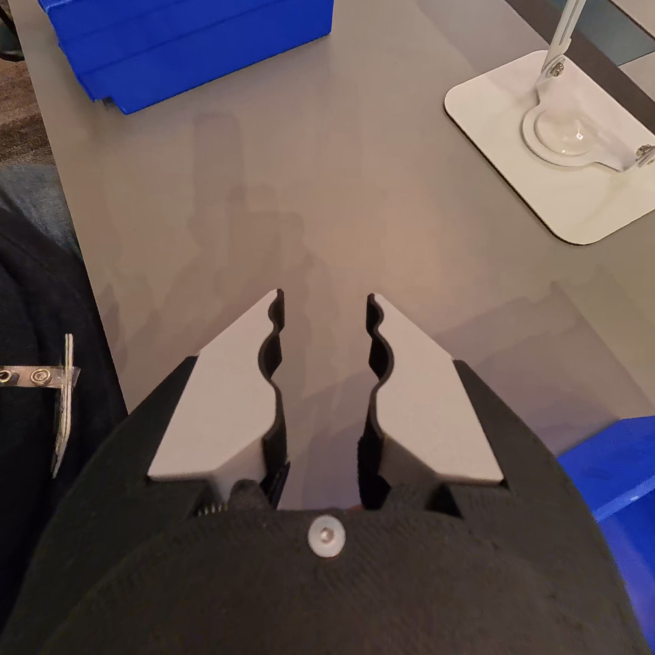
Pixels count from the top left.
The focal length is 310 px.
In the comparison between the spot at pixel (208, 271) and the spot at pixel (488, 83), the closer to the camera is the spot at pixel (208, 271).
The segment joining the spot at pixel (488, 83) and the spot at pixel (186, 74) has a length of 33.8 centimetres.
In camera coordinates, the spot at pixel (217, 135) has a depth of 33.2 centimetres.
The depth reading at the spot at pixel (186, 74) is 33.2 centimetres.
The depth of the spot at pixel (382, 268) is 28.7 centimetres.
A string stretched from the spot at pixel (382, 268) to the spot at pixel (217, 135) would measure 23.5 centimetres.
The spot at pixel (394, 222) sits 30.1 centimetres from the camera.
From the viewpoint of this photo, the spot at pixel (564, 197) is 30.4 centimetres away.
